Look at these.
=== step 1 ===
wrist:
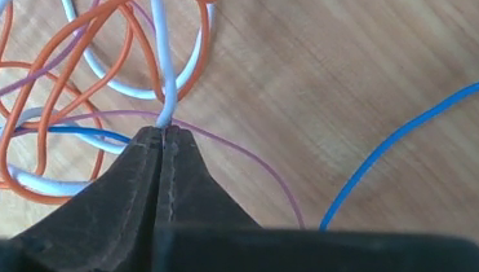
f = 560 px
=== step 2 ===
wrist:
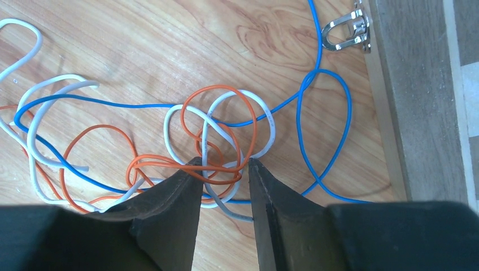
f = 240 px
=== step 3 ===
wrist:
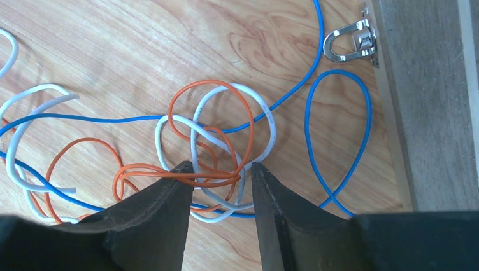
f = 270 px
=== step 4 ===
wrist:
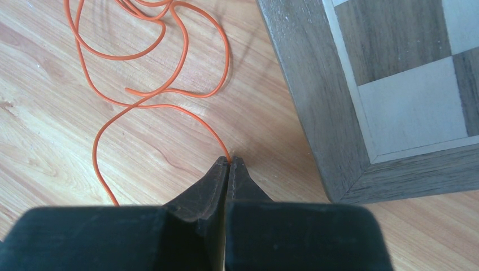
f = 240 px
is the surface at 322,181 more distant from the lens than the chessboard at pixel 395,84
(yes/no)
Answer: Yes
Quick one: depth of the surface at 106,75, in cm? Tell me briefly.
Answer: The camera is 16.0 cm from the surface at 106,75.
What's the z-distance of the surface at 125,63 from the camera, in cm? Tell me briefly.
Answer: 15.2 cm from the camera.
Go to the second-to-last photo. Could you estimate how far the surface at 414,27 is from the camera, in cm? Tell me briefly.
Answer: Close to 9.3 cm.
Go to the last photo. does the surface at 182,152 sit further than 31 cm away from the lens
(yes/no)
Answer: No
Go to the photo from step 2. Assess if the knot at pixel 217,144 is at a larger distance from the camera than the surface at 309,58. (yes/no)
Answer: Yes
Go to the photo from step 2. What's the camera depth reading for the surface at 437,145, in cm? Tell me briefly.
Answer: The depth is 10.4 cm.
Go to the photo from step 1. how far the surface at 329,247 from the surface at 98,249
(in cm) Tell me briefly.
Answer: Best guess: 4.5 cm.
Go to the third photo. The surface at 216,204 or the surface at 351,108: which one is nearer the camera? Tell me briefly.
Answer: That's the surface at 351,108.
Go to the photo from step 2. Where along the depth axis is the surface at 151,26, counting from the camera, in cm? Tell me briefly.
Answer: Depth: 13.9 cm.
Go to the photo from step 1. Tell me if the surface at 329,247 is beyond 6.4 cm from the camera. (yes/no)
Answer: No
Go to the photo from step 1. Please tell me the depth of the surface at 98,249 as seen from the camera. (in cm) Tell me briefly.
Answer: Around 7.2 cm.
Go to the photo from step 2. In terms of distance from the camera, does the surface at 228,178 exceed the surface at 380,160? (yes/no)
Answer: Yes
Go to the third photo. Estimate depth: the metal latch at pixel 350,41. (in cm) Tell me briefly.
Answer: Around 12.1 cm.
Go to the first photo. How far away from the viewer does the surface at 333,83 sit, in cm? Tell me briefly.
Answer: The camera is 15.7 cm from the surface at 333,83.
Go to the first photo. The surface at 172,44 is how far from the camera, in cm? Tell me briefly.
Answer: That's 16.7 cm.
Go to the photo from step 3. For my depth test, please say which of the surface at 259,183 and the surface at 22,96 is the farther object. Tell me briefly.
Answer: That would be the surface at 22,96.
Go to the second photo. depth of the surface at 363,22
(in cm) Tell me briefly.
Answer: Roughly 10.5 cm.
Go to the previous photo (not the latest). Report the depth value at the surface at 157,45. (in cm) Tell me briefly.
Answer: The depth is 13.9 cm.
